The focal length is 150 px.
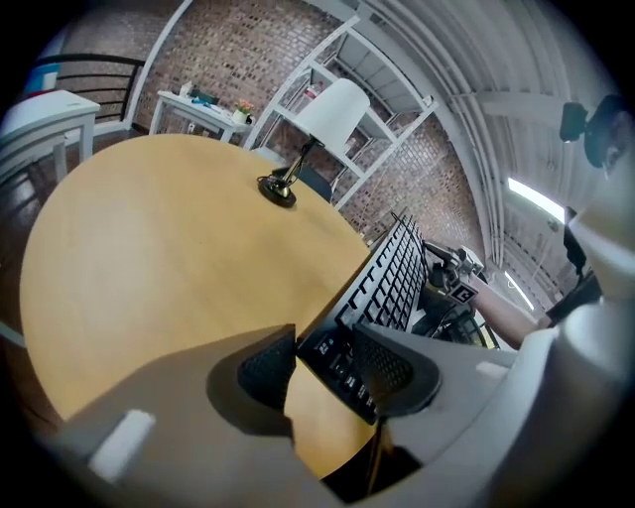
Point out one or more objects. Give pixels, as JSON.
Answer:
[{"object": "keyboard", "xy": [392, 278]}]

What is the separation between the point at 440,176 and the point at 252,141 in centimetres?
247.1

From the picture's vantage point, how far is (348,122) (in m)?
0.307

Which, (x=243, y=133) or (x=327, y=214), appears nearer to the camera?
(x=327, y=214)

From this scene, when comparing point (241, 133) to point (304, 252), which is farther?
point (241, 133)

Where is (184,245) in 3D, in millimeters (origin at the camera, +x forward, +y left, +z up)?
(162, 186, 6)

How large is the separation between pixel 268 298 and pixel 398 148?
2.191 m

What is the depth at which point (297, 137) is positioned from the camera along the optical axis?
145.4 cm

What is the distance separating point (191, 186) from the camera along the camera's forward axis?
0.234 m

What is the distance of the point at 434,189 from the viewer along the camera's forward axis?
74.47 inches

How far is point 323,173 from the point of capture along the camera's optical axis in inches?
68.63

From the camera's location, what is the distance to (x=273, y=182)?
398 millimetres

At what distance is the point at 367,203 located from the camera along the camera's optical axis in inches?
80.12

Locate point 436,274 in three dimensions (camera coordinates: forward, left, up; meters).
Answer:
(0.348, -0.315, -0.067)

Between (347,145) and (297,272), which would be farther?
(347,145)

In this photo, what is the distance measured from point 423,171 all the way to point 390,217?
0.846 metres

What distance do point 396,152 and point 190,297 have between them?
2244 mm

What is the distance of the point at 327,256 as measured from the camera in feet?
1.330
